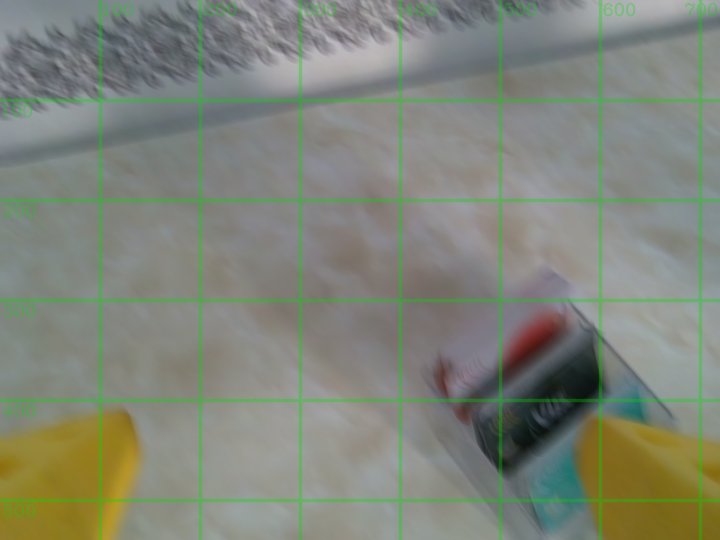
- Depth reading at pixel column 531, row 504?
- 23.3 centimeters
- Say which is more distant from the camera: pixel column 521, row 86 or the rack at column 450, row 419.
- Pixel column 521, row 86
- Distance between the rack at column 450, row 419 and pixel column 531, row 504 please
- 5.9 centimeters
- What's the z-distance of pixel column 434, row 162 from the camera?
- 41.5 centimeters
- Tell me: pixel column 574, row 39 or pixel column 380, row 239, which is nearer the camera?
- Pixel column 380, row 239
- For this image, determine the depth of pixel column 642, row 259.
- 34.5 centimeters
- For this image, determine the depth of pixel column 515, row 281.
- 34.4 centimeters
